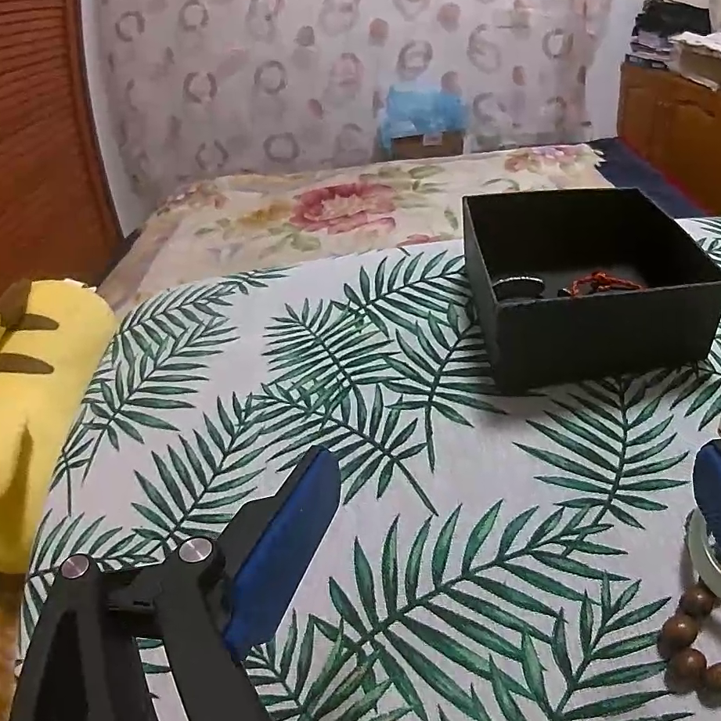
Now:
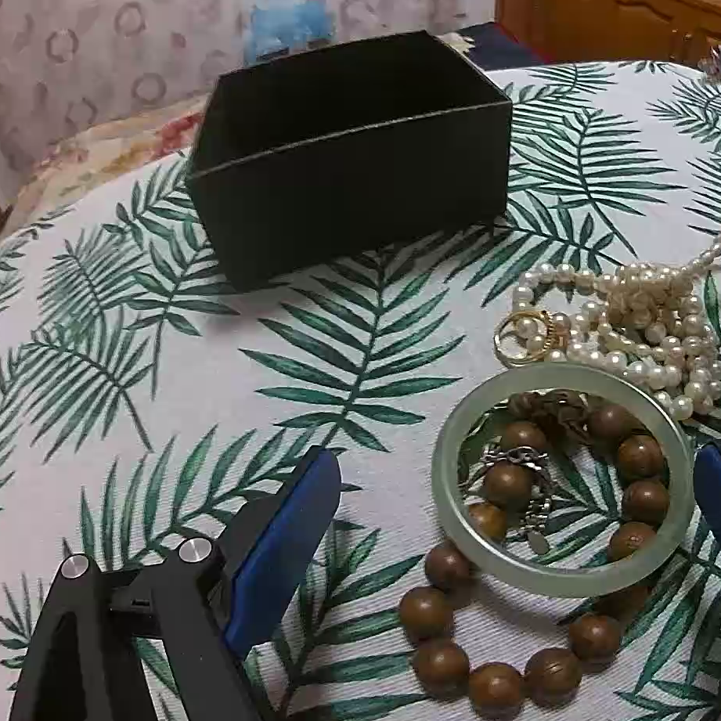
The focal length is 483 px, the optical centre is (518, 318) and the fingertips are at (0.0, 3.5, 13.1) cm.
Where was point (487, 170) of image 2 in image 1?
[704, 329]
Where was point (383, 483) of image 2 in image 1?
[641, 549]
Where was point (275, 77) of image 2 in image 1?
[514, 211]
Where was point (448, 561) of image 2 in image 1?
[699, 597]
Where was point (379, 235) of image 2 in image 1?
[617, 367]
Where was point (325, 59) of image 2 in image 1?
[557, 204]
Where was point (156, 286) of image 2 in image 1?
[414, 375]
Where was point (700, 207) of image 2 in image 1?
out of view
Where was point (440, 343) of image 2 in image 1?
[673, 455]
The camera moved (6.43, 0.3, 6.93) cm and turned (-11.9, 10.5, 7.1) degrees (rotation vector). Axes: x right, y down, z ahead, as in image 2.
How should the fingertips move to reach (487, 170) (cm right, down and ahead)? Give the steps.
Same point in image 1: (704, 329)
Lens distortion: too large to triangulate
Depth ≈ 19.1 cm
Right of the camera ≈ -1.3 cm
Down from the camera ≈ -6.1 cm
Offset = (right, down, depth) - fingertips = (-1.3, -6.1, 19.1) - (0.0, 3.5, 13.1) = (-1.3, -9.6, 6.0) cm
If I closed now, would that point be between the fingertips? no
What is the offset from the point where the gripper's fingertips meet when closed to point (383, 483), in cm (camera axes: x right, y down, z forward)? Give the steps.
Same point in image 1: (641, 549)
Lens distortion: too large to triangulate
Depth ≈ 13.1 cm
Right of the camera ≈ -4.0 cm
Down from the camera ≈ 4.8 cm
Offset = (right, down, depth) - fingertips = (-4.0, 4.8, 13.1) - (0.0, 3.5, 13.1) = (-4.0, 1.3, 0.0) cm
If I closed now, would that point be between the fingertips? maybe
